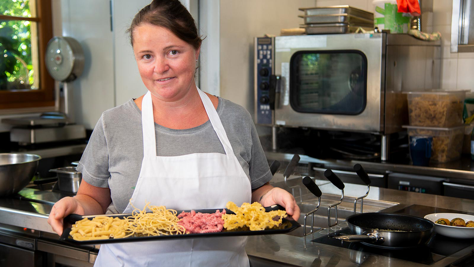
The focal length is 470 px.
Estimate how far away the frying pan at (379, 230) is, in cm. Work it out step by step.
Endpoints: (347, 222), (433, 232)
Actual span: about 26.8 cm
Apparent span = sqrt((433 - 347)^2 + (232 - 222)^2) = 87 px
Depth = focal length * actual span / apparent span = 470 * 26.8 / 87 = 144.8 cm
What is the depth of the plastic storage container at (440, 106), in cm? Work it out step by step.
Endpoints: (407, 109), (463, 108)
Actual span: about 34.7 cm
Apparent span = sqrt((463 - 407)^2 + (109 - 108)^2) = 56 px
Depth = focal length * actual span / apparent span = 470 * 34.7 / 56 = 291.2 cm
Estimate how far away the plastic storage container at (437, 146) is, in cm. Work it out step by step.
Endpoints: (402, 126), (465, 126)
Actual span: about 38.7 cm
Apparent span = 465 - 402 = 63 px
Depth = focal length * actual span / apparent span = 470 * 38.7 / 63 = 288.7 cm
